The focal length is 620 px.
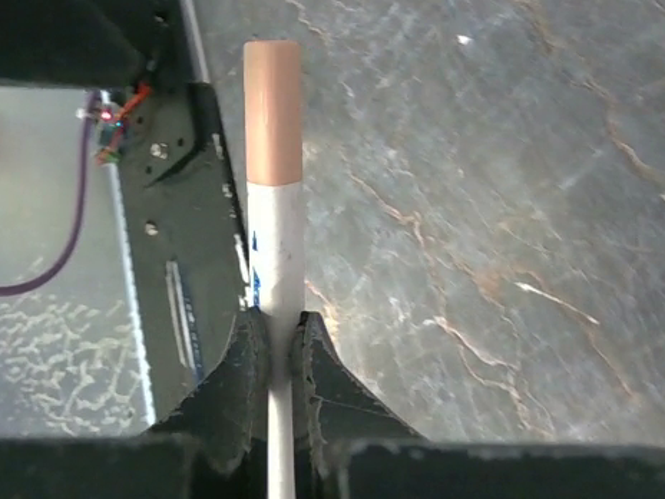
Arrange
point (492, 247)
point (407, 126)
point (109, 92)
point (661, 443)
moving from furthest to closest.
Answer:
point (109, 92)
point (407, 126)
point (492, 247)
point (661, 443)

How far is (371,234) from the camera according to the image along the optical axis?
300 mm

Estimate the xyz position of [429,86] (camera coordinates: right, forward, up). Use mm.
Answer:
(43, 284, 74)

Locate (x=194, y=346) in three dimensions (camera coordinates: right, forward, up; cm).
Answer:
(-8.8, 38.6, -6.1)

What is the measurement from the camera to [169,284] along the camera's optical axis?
40.5cm

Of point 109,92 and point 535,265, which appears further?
point 109,92

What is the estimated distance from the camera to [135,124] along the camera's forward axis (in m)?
0.434

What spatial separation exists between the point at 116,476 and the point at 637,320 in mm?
222

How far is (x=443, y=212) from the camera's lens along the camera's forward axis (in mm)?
275

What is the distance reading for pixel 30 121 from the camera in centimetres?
58.3

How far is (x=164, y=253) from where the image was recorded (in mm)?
413

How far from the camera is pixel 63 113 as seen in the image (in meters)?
0.533

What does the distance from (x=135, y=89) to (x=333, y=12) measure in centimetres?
17.4

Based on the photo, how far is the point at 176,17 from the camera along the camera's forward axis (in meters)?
0.414

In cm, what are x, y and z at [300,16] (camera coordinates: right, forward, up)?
(-1.8, 34.4, 12.9)

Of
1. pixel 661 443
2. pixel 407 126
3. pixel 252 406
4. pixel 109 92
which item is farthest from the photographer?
pixel 109 92

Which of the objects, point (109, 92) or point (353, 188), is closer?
point (353, 188)

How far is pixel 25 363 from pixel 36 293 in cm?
6.9

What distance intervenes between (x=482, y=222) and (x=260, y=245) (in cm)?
14.8

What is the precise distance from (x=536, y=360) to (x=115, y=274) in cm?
32.2

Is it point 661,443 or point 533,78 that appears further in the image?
point 533,78

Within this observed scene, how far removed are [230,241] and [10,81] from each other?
23.3cm

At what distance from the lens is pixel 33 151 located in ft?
1.888
